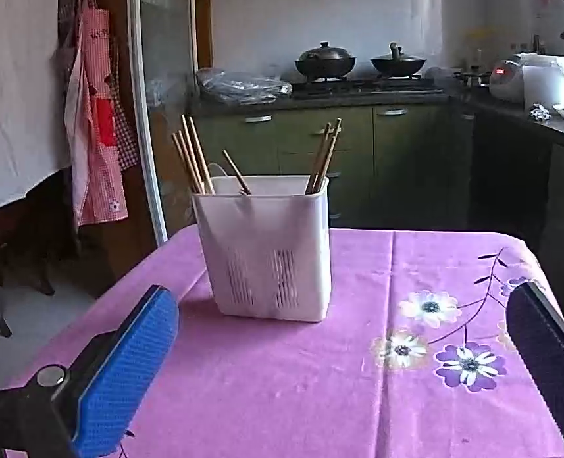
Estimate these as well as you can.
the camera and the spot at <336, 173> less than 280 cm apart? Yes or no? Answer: Yes
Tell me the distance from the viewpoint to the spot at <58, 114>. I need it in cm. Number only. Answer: 133.3
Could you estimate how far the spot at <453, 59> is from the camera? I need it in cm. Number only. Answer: 223.6
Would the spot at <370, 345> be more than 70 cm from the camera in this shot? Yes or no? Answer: No
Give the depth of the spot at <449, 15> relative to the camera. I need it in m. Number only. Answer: 2.132
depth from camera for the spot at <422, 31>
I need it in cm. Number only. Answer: 218.2
